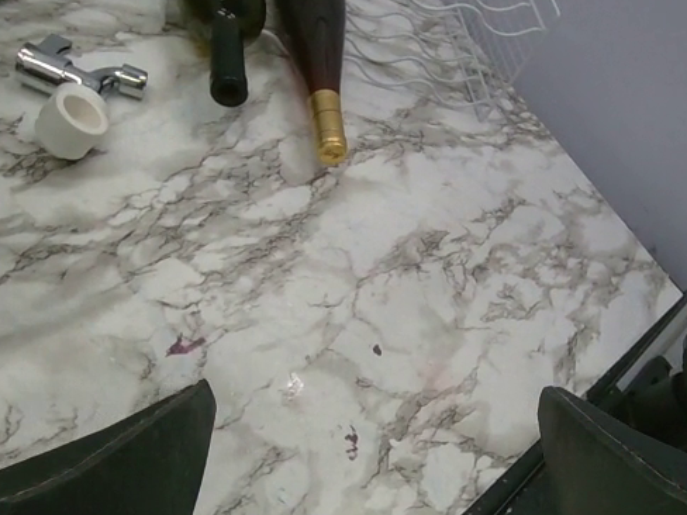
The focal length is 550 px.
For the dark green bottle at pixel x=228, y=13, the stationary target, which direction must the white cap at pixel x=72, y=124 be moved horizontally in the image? right
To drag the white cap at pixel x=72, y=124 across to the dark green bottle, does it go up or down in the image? up
